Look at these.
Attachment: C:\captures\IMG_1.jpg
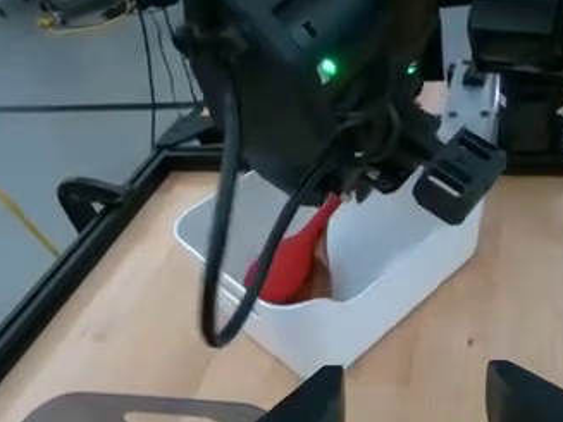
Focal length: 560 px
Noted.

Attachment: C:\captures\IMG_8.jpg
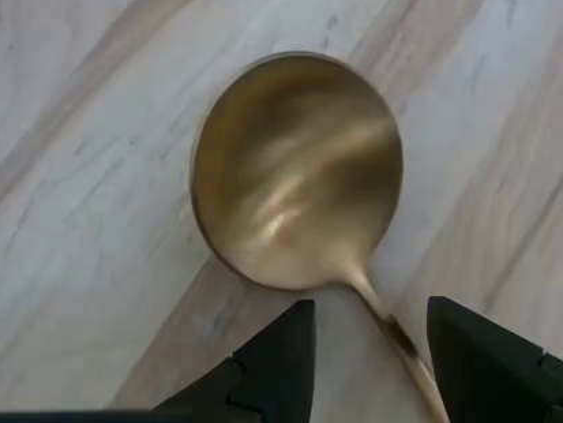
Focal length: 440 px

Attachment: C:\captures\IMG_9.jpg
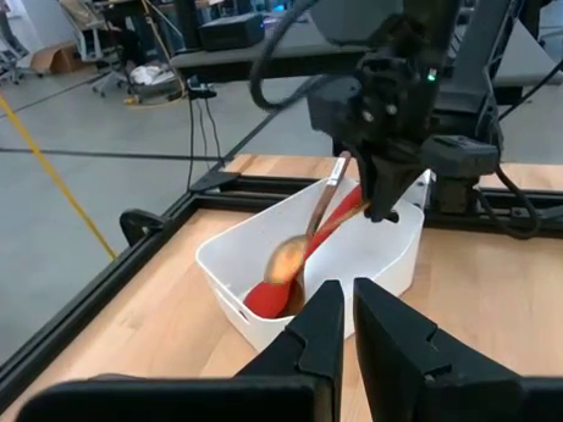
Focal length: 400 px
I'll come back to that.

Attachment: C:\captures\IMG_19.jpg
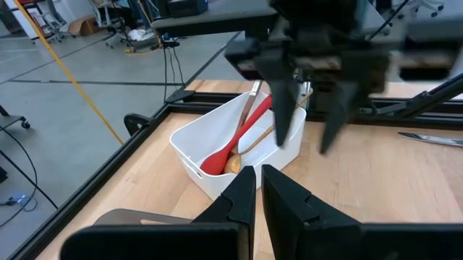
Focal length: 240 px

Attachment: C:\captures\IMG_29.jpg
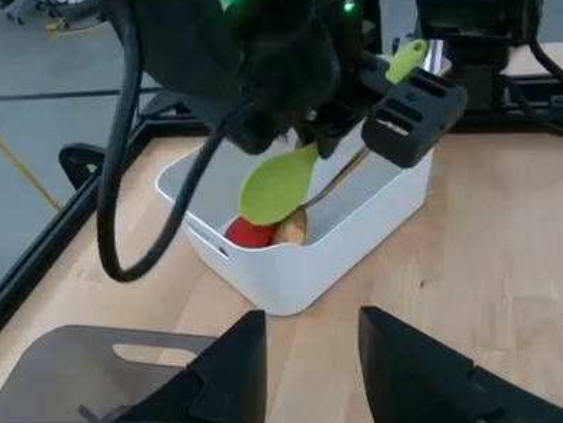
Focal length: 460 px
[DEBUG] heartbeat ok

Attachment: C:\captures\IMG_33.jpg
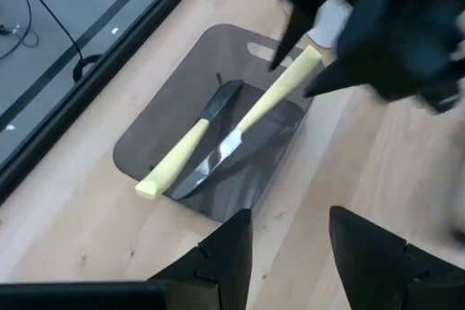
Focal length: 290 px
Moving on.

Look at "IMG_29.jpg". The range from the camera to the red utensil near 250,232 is 36.3 cm.
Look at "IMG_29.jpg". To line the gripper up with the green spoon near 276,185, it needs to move 0.3 cm to the left.
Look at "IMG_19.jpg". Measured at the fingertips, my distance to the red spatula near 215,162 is 27.5 cm.
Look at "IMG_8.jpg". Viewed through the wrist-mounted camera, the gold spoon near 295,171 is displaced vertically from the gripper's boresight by 3.5 cm up.
